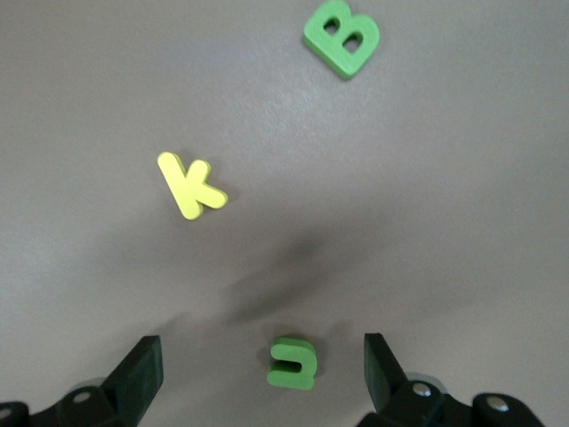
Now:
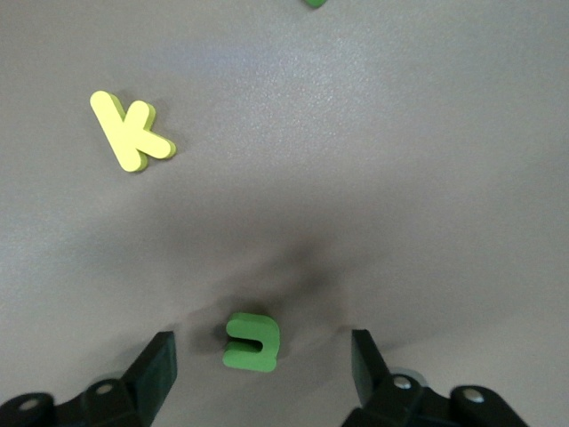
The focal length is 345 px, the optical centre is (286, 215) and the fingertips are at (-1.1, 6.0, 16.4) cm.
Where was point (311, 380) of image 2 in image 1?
[343, 395]
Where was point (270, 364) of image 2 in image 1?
[309, 382]
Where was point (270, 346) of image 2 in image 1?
[308, 366]
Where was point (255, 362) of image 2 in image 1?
[296, 381]
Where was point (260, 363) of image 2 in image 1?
[300, 382]
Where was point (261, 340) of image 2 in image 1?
[301, 361]
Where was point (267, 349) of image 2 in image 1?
[305, 369]
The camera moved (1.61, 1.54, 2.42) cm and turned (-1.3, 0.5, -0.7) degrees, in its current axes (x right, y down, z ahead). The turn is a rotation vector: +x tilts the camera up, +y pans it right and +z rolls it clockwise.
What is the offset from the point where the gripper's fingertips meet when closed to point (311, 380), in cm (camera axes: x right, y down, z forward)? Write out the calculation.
Match in image 1: (343, 395)
Lens distortion: small
With the camera's turn undone = (343, 395) rotated by (1.3, -0.5, 0.7) degrees = (337, 386)
Parallax in x = 337 - 311 = 26 px
Pixels from centre = 337 - 286 = 51 px
Depth = (focal length * move right - pixels from centre * move ahead) / parallax = (345 * 1.61 - 51 * 2.42) / 26 = (555.45 - 123.42) / 26 = 432.03 / 26 = 16.6 cm
Right of the camera = (x - centre x) * depth / focal length = (311 - 286) * 16.6 / 345 = 1.2 cm
Down from the camera = (y - centre y) * depth / focal length = (380 - 215) * 16.6 / 345 = 7.9 cm
Offset = (right, down, depth) - fingertips = (1.2, 7.9, 16.6) - (-1.1, 6.0, 16.4) = (2.3, 1.9, 0.2) cm
Would the fingertips close on that exact spot? no
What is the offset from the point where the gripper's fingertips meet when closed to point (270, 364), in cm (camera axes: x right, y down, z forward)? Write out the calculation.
Match in image 1: (309, 382)
Lens distortion: small
With the camera's turn undone = (309, 382) rotated by (1.3, -0.5, 0.7) degrees = (304, 373)
Parallax in x = 304 - 270 = 34 px
Pixels from centre = 304 - 286 = 18 px
Depth = (focal length * move right - pixels from centre * move ahead) / parallax = (345 * 1.61 - 18 * 2.42) / 34 = (555.45 - 43.56) / 34 = 511.89 / 34 = 15.1 cm
Right of the camera = (x - centre x) * depth / focal length = (270 - 286) * 15.1 / 345 = -0.7 cm
Down from the camera = (y - centre y) * depth / focal length = (364 - 215) * 15.1 / 345 = 6.5 cm
Offset = (right, down, depth) - fingertips = (-0.7, 6.5, 15.1) - (-1.1, 6.0, 16.4) = (0.4, 0.5, -1.3) cm
Would the fingertips close on that exact spot? yes
